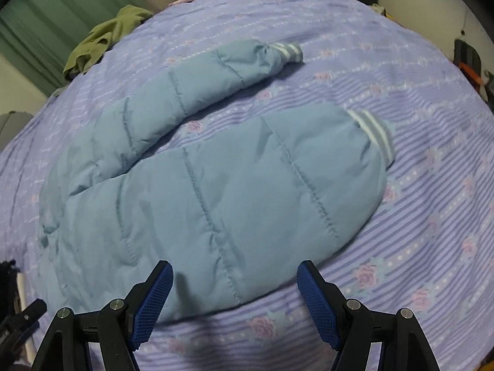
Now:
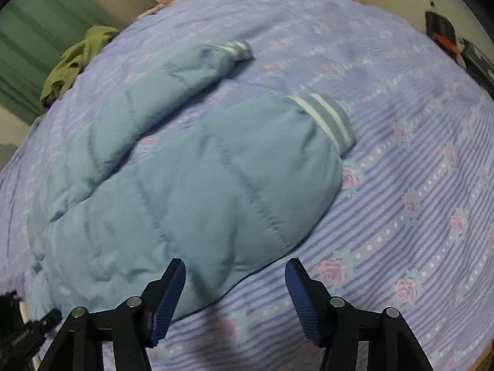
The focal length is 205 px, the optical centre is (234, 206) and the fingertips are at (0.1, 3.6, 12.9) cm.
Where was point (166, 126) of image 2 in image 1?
[212, 114]
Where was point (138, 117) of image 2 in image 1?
[184, 99]
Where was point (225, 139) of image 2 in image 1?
[288, 139]
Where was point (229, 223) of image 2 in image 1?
[288, 220]
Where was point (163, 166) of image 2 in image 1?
[217, 153]
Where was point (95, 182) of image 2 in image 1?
[127, 159]
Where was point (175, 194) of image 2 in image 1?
[230, 184]
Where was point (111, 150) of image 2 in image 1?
[151, 128]
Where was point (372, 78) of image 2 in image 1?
[410, 103]
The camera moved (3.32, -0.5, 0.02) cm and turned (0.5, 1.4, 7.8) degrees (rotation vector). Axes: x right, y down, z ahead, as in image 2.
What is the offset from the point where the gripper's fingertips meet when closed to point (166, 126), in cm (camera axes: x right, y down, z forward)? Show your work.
In image 1: (212, 114)
Lens distortion: too large to triangulate
Estimated depth ~ 20.4 cm
Right of the camera ~ -7.5 cm
Down from the camera ~ -8.8 cm
Offset = (right, down, depth) - fingertips = (-7.5, -8.8, 20.4) - (0.1, 3.6, 12.9) = (-7.6, -12.4, 7.5) cm
Would the fingertips close on that exact spot? no
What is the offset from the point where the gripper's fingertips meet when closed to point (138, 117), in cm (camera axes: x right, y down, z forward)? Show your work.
In image 1: (184, 99)
Lens distortion: too large to triangulate
Estimated depth ~ 20.0 cm
Right of the camera ~ -11.1 cm
Down from the camera ~ -10.3 cm
Offset = (right, down, depth) - fingertips = (-11.1, -10.3, 20.0) - (0.1, 3.6, 12.9) = (-11.2, -13.9, 7.1) cm
Would the fingertips close on that exact spot? no
